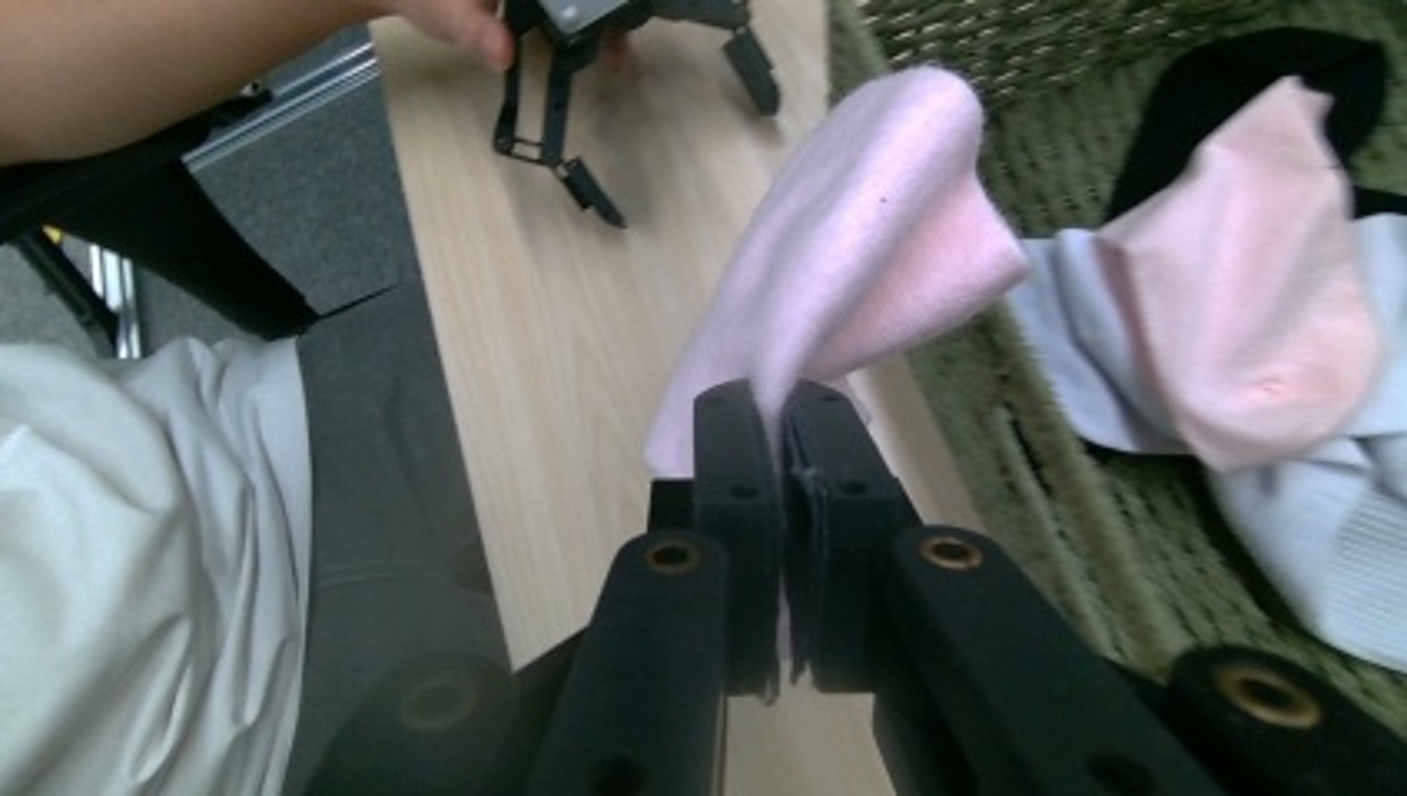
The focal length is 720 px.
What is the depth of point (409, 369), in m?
0.453
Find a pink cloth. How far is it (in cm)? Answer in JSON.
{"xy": [1232, 273], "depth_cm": 25.0}
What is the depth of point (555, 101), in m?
0.329
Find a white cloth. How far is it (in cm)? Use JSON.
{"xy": [154, 452], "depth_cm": 38.8}
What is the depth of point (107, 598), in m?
0.334
